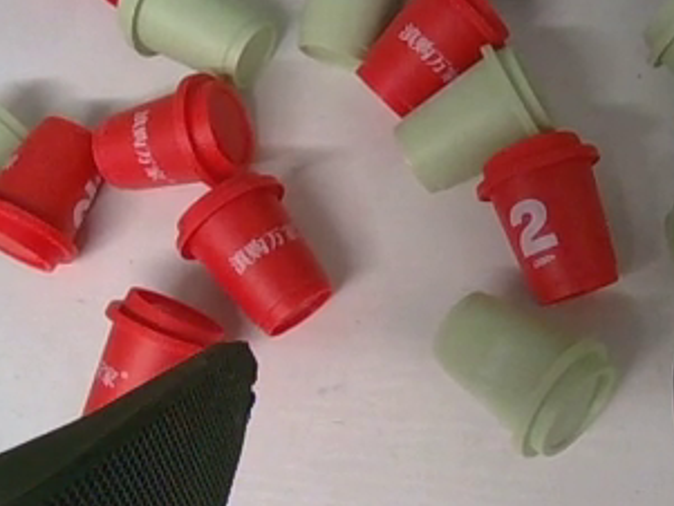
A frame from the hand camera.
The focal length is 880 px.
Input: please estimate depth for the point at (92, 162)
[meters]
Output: It's about 0.294 m away.
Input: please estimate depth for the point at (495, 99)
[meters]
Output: It's about 0.246 m away.
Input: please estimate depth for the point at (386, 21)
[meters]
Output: It's about 0.283 m away.
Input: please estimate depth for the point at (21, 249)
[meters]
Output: It's about 0.284 m away.
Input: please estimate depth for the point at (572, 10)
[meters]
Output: It's about 0.279 m away.
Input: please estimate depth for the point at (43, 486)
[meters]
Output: It's about 0.091 m away.
